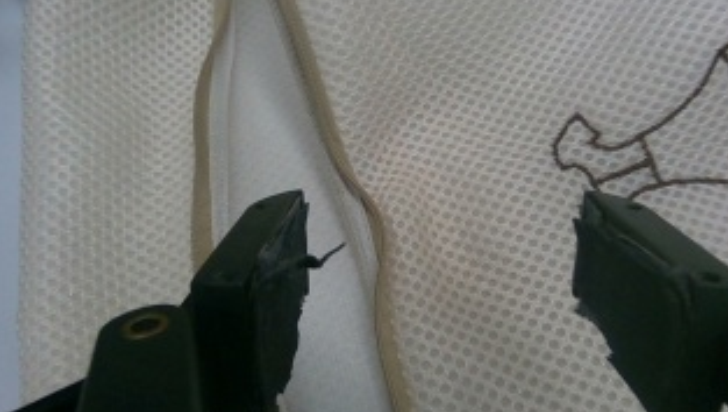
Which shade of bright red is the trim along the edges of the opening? The trim is not red; it is tan.
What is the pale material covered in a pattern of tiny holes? Mesh fabric
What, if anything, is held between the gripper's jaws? The gripper is not holding anything.
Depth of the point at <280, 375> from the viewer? about 82 mm
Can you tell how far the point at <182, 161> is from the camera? about 177 mm
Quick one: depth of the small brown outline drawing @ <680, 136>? about 159 mm
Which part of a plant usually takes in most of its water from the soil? The roots
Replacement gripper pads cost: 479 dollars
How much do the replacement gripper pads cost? 479 dollars
